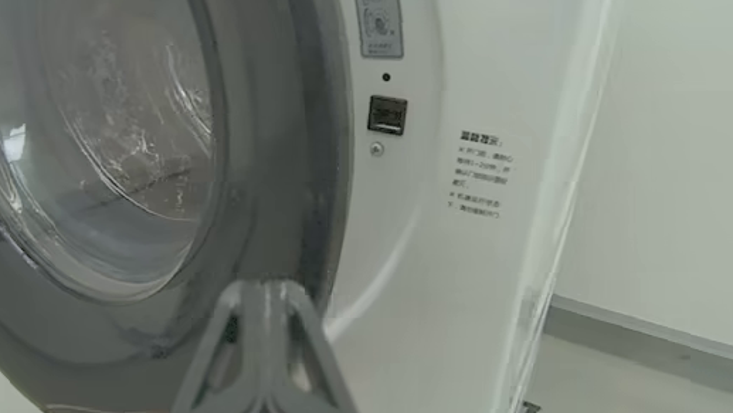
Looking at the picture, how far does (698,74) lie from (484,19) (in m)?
0.59

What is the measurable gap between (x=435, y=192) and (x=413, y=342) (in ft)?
0.31

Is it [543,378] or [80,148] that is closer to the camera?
[80,148]

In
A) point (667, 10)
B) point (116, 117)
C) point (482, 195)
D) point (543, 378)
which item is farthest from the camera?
point (543, 378)

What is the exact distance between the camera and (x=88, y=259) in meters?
0.49

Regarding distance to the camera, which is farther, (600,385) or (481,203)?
(600,385)

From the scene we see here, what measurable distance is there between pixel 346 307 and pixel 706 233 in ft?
2.05

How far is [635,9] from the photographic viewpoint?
868 millimetres

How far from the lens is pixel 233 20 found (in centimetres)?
29.4

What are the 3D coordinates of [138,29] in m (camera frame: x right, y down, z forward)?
(-0.156, -0.122, 0.471)

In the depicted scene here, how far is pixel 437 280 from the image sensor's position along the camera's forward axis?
1.349ft

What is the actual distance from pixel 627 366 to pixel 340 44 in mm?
878

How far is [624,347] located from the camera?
1079mm

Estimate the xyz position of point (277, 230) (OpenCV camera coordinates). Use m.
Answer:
(-0.040, 0.010, 0.307)

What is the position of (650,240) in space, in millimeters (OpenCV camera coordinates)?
(345, 45, 942)

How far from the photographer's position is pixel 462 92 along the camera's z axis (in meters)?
0.38

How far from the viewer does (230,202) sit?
326 mm

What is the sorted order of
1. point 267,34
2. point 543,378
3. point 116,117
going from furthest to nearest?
point 543,378
point 116,117
point 267,34

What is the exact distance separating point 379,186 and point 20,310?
289 mm

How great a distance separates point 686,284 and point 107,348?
2.464 feet

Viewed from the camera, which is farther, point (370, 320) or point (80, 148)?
point (80, 148)

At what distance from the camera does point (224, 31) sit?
29.9 centimetres

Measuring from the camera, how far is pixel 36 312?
19.01 inches
